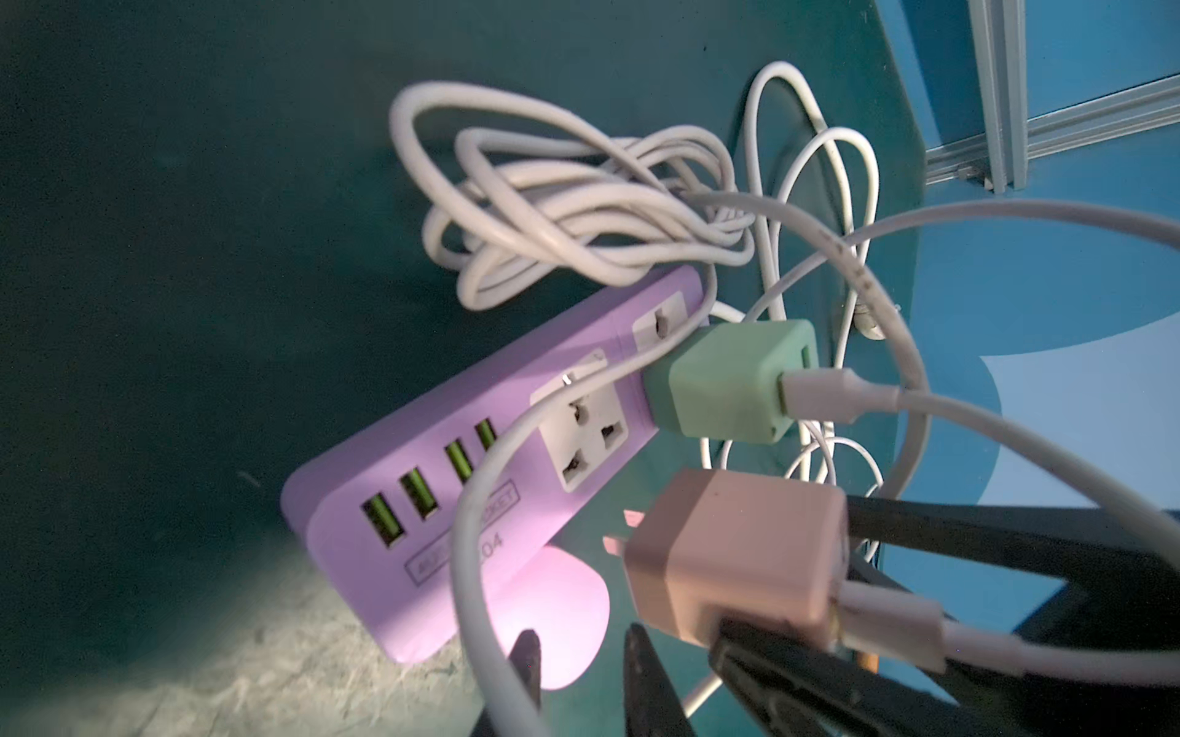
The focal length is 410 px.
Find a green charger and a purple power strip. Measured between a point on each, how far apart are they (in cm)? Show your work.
Green charger: pixel (715, 395), depth ≈ 13.5 cm
Purple power strip: pixel (391, 579), depth ≈ 9.6 cm
Difference across the image ≈ 9.7 cm
Depth difference = 13.5 − 9.6 = 3.9 cm
Distance = √(difference across the image² + depth difference²) = √(9.7² + 3.9²) = 10.5 cm
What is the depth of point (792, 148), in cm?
27.9
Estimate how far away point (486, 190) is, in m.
0.097
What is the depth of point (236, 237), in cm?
9.5
